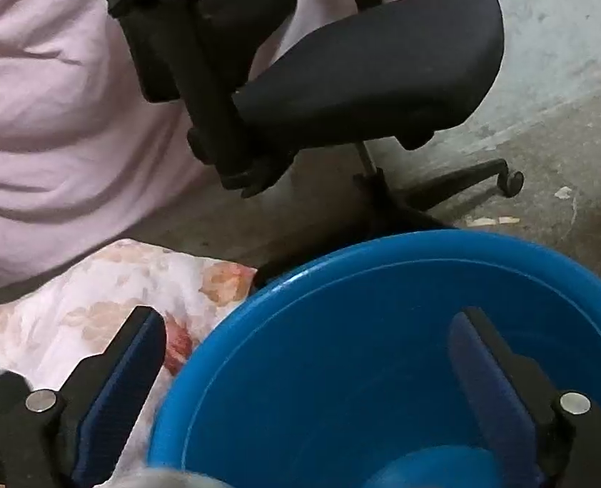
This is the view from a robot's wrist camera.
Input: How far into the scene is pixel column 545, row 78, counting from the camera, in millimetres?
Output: 1035 millimetres
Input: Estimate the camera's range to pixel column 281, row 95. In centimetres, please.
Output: 48 centimetres
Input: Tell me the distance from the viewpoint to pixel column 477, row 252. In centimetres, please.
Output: 27 centimetres
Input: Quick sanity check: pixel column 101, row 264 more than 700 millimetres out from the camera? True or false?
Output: false
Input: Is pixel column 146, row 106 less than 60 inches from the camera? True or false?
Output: true
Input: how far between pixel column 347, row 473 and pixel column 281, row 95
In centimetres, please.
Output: 40 centimetres
